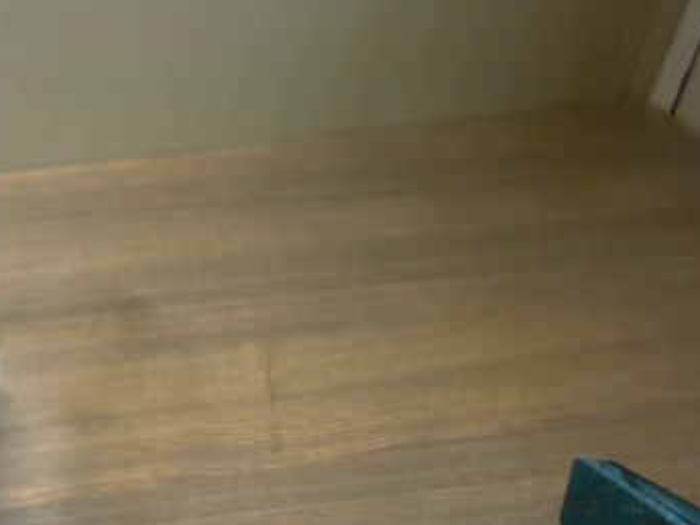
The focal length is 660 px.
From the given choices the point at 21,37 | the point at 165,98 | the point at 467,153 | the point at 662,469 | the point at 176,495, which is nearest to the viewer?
the point at 176,495

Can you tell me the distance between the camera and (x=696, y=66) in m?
0.72

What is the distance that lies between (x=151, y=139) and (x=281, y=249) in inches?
8.34

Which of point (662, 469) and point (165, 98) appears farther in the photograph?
point (165, 98)

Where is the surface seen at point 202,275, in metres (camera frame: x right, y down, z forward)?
(-0.115, 0.010, 0.499)

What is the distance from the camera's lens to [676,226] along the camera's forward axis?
0.58m

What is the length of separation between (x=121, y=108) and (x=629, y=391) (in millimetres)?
486

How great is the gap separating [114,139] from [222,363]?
0.31 m

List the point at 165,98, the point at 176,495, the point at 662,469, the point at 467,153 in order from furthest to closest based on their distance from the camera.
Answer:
the point at 467,153 → the point at 165,98 → the point at 662,469 → the point at 176,495

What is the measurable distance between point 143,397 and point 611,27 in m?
0.60

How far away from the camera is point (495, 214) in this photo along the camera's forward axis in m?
0.58

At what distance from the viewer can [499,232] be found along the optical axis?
0.56 metres

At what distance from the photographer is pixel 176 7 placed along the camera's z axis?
568 millimetres

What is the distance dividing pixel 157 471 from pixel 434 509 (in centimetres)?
15.2

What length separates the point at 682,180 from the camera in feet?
2.09

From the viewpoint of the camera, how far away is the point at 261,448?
0.38 meters

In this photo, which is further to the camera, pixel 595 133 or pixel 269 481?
pixel 595 133

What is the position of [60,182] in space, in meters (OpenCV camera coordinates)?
(-0.279, -0.077, 0.602)

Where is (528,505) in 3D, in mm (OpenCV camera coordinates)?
(91, 127, 362)

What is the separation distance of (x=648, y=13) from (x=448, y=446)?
543 mm

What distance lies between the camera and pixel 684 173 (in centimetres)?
64.3

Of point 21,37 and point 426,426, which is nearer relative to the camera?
point 426,426

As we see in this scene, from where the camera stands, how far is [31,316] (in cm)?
45.5
